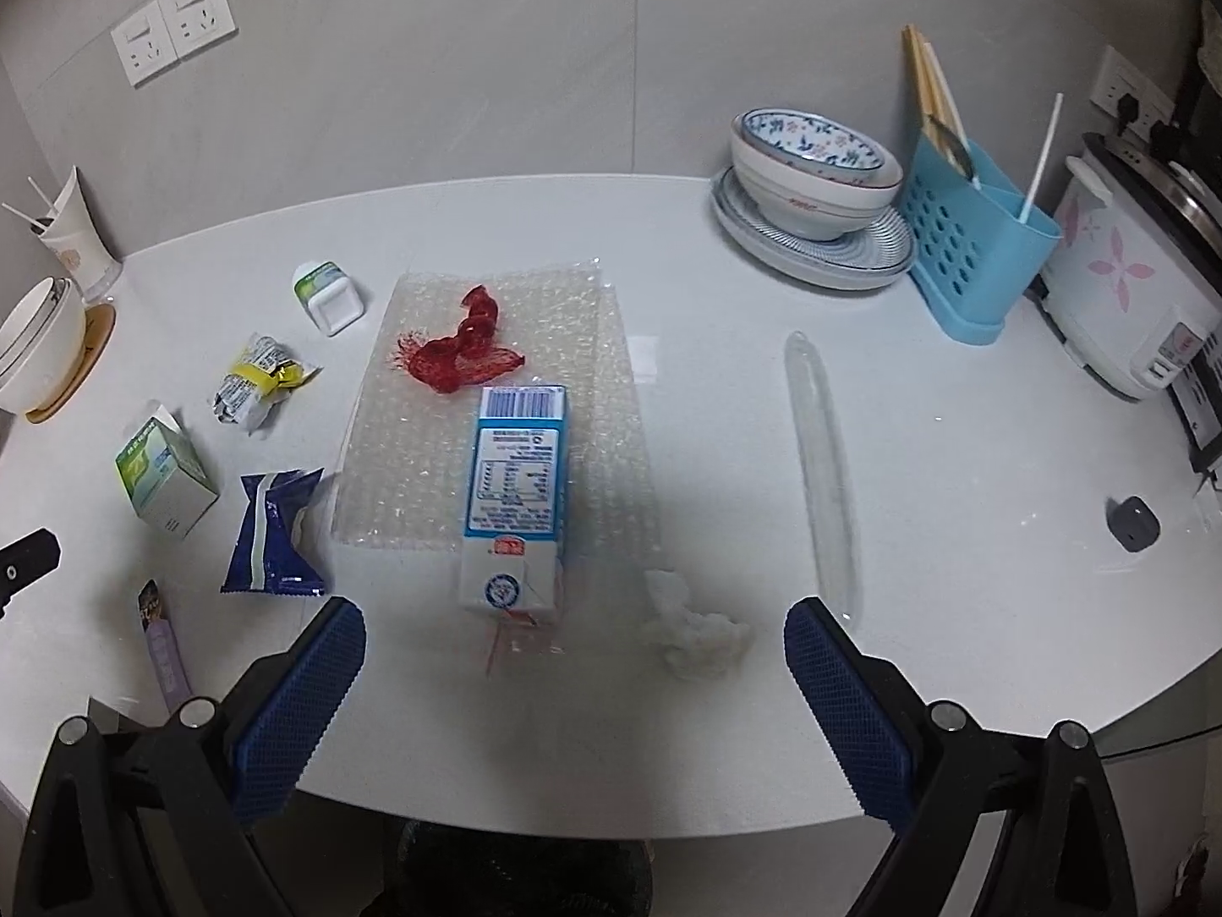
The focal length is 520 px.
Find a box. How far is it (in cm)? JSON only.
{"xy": [517, 484], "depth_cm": 22.9}
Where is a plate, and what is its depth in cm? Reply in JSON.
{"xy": [884, 262], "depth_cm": 37.5}
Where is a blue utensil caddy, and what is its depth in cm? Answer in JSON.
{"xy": [978, 259], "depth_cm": 30.0}
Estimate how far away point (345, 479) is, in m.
0.298
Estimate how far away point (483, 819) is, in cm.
21.4
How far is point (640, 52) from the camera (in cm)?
35.5
